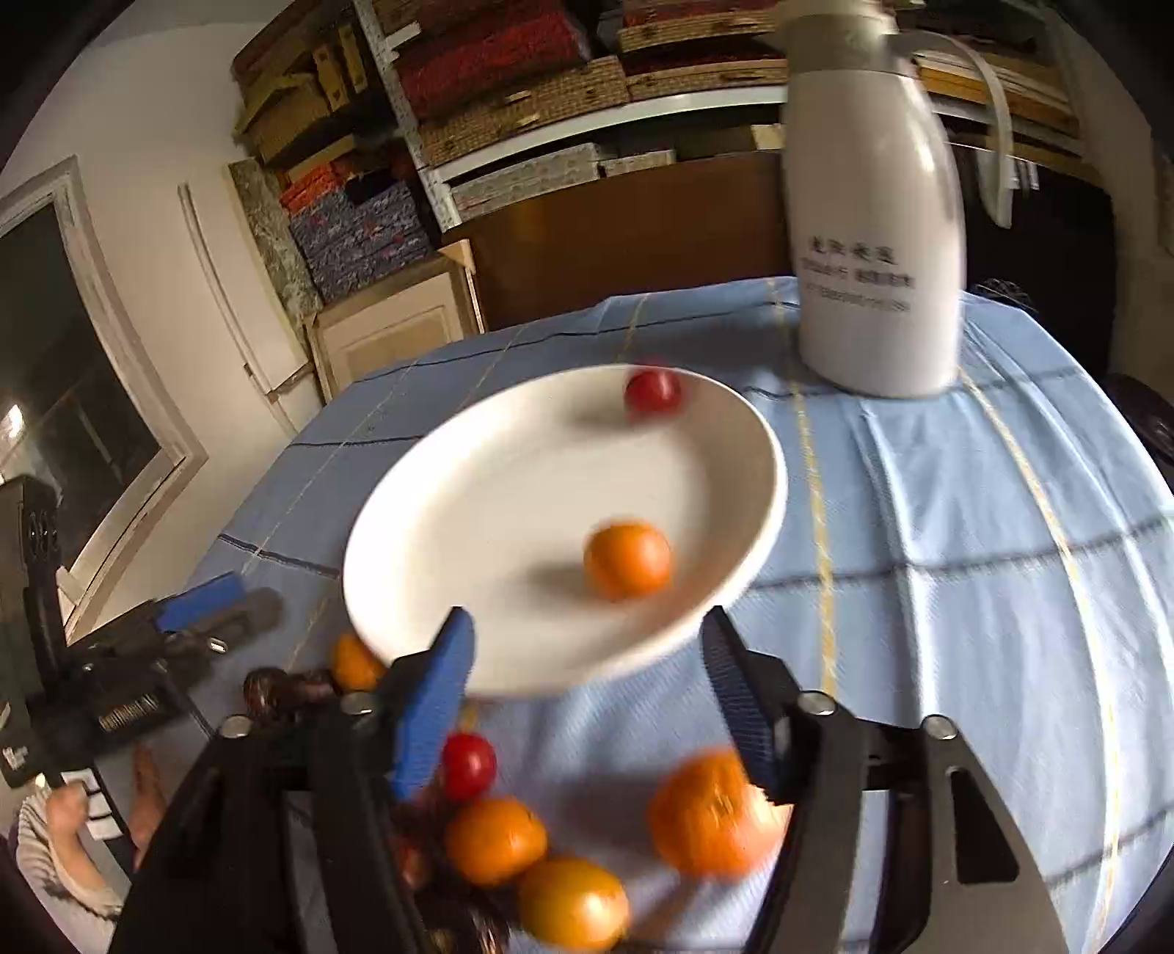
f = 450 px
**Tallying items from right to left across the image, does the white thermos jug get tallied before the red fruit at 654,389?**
Yes.

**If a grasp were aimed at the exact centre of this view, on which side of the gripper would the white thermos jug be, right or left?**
Right.

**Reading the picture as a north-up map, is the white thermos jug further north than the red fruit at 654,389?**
Yes.

